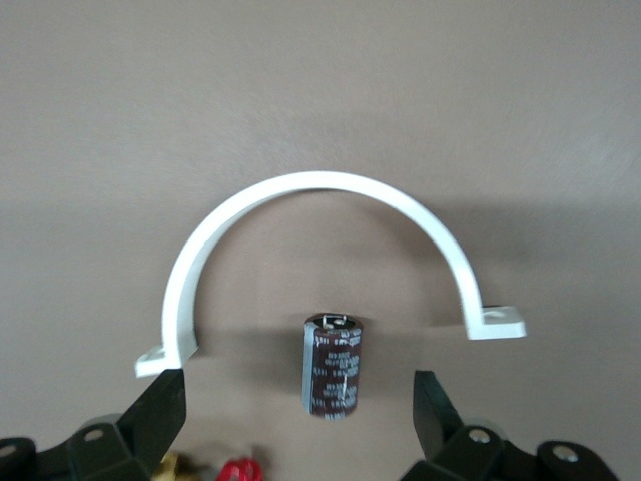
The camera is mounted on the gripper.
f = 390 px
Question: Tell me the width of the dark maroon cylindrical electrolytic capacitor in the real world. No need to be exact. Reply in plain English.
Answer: The real width of the dark maroon cylindrical electrolytic capacitor is roughly 3 cm.

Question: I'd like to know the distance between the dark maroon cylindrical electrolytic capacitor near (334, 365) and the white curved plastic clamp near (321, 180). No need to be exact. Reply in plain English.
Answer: The direct distance between the dark maroon cylindrical electrolytic capacitor and the white curved plastic clamp works out to 9 cm.

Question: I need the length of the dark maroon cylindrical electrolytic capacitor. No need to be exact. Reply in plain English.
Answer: The estimated length of the dark maroon cylindrical electrolytic capacitor is 5 cm.

